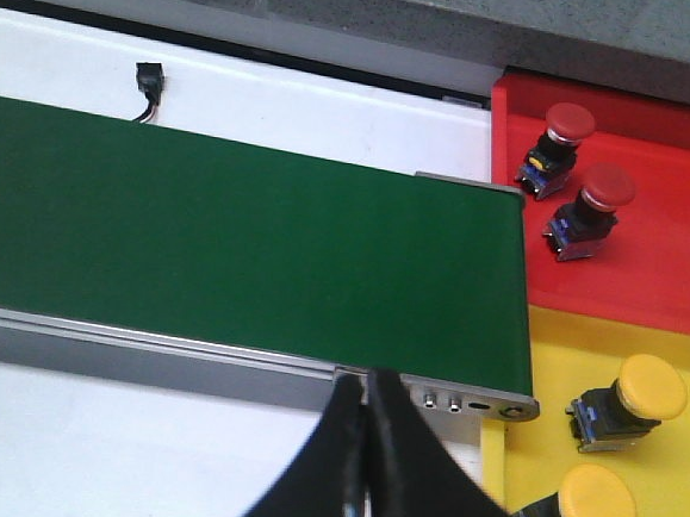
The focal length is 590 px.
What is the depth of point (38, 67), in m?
0.51
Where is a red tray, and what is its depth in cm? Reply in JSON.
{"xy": [671, 268], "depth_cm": 47.1}
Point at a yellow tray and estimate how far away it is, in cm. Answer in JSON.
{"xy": [687, 473], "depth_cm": 37.3}
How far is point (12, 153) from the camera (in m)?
0.36
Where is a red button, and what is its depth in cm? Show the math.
Pixel: (567, 119)
Edge pixels: (555, 105), (586, 136)
Size in the image = √((586 - 555)² + (136 - 105)²) = 44 px
Real size ≈ 3.4 cm
Depth = focal length × real size / size in the image = 590 × 3.4 / 44 = 45.6 cm
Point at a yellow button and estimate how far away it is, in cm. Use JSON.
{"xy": [597, 504], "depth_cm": 28.1}
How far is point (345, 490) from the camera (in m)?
0.07
